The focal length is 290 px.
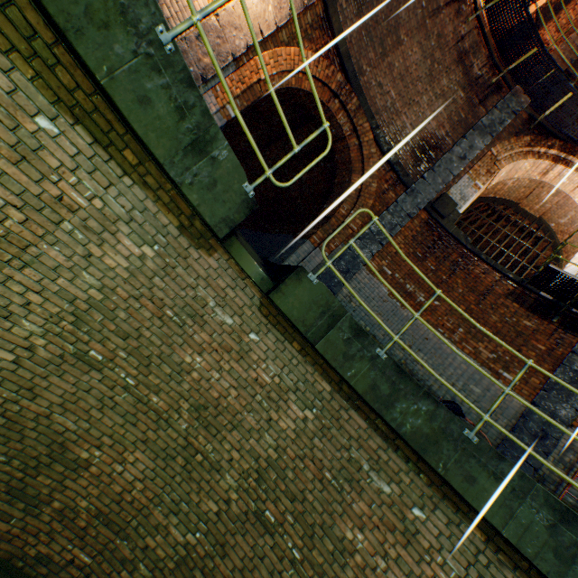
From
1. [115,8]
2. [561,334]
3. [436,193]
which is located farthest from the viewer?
[436,193]

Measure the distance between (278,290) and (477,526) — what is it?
371 centimetres

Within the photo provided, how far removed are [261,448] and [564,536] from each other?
11.2ft

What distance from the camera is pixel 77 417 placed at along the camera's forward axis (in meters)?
3.49

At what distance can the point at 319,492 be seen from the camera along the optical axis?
393 centimetres

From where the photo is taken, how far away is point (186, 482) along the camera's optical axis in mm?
3898

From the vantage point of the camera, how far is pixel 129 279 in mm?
3342

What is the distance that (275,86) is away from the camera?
21.0 feet

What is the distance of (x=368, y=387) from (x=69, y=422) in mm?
3775

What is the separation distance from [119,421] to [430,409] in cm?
403

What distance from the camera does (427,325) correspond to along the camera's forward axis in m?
4.13

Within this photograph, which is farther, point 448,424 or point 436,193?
point 436,193

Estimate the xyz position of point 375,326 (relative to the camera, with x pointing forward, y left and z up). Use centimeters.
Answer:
(763, -228, -99)

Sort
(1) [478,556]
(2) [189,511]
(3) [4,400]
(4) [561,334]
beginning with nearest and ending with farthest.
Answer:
(3) [4,400], (1) [478,556], (2) [189,511], (4) [561,334]

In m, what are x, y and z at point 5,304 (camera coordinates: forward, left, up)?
(2.80, 2.74, -0.15)

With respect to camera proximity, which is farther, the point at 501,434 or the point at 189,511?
the point at 501,434

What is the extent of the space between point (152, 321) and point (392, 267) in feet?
21.0

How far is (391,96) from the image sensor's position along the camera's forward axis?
310 inches

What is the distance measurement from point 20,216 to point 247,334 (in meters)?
2.70

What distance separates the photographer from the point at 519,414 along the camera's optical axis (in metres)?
6.35

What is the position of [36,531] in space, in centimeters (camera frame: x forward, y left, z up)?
(352, 307, -295)

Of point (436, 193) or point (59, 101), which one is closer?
point (59, 101)

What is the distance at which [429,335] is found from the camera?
751cm
